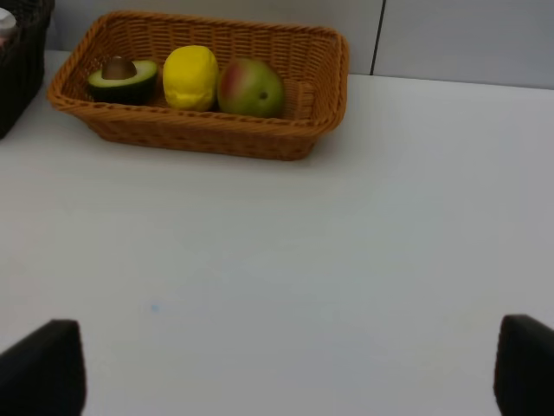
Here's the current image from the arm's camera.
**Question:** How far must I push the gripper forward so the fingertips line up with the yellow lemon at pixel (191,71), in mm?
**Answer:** 430 mm

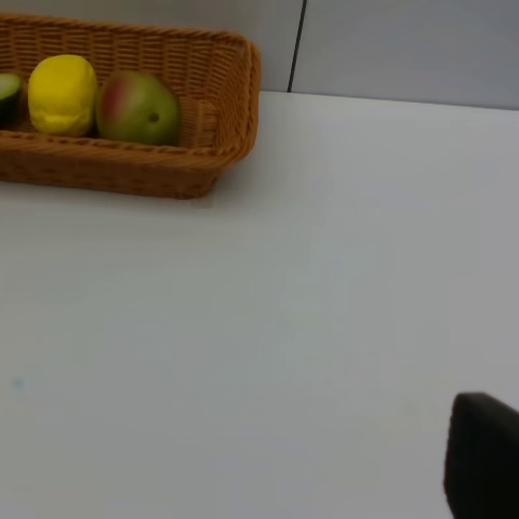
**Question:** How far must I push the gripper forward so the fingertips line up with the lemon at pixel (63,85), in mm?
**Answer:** 430 mm

